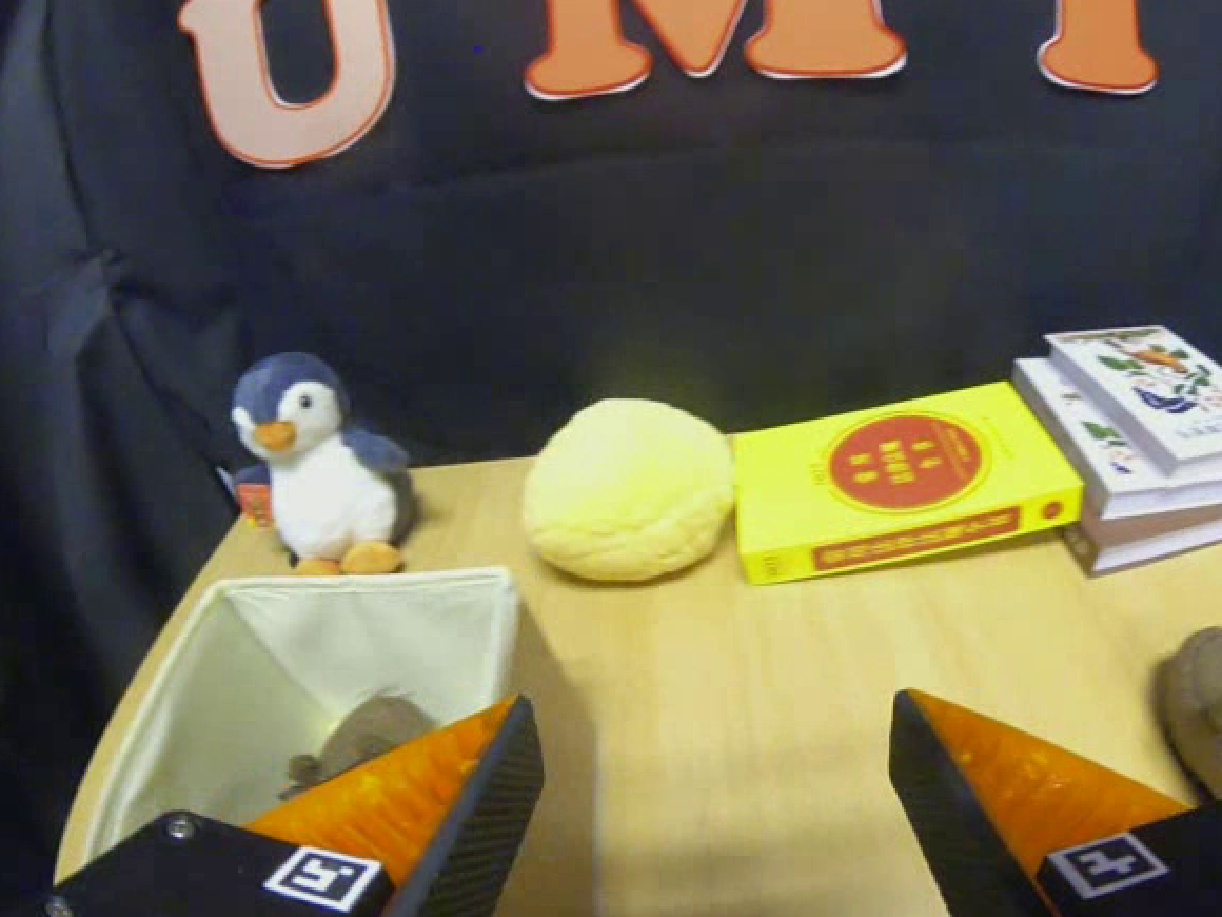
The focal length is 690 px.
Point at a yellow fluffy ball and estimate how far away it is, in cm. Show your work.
Location: (633, 471)
Edge pixels: (525, 490), (732, 490)
Size in pixels = 732 - 525 = 207 px
True size: about 15.4 cm
Depth = focal length * true size / size in pixels = 690 * 15.4 / 207 = 51.3 cm
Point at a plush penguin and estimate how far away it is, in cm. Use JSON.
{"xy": [342, 471], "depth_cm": 53.4}
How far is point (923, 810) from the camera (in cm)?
11.2
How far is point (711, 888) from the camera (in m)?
0.288
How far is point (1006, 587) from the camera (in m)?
0.486
